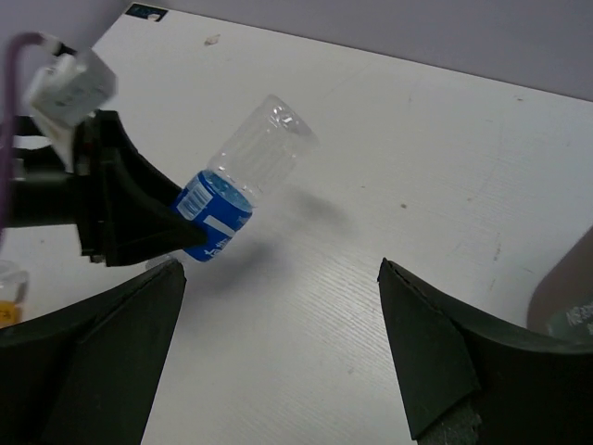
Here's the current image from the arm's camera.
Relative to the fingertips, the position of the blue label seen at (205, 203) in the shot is higher.
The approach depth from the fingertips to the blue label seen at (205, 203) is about 14 centimeters.
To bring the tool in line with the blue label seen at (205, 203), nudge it left.
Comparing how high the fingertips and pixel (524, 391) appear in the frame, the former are higher.
